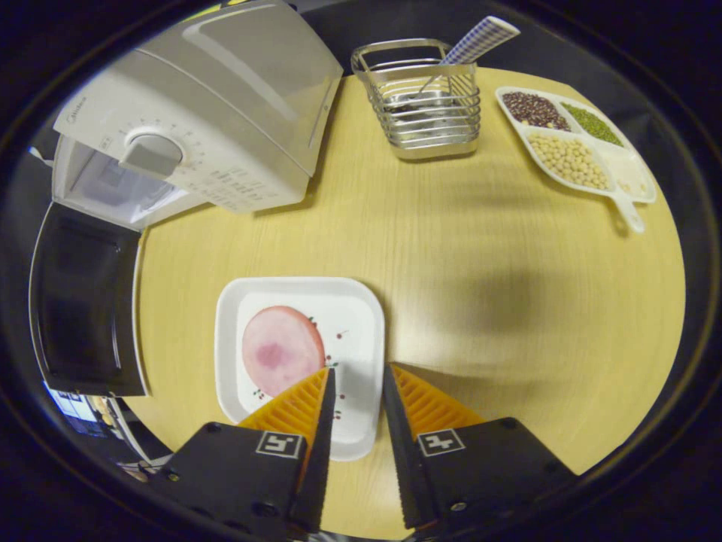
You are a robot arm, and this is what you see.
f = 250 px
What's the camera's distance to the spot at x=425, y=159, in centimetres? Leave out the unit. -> 18.6
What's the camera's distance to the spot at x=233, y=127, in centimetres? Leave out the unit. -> 10.7
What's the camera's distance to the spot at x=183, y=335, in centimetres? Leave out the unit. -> 21.8
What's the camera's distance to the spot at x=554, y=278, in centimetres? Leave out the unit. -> 12.9
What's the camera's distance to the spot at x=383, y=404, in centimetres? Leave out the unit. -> 14.0
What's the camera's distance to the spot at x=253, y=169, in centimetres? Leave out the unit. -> 13.7
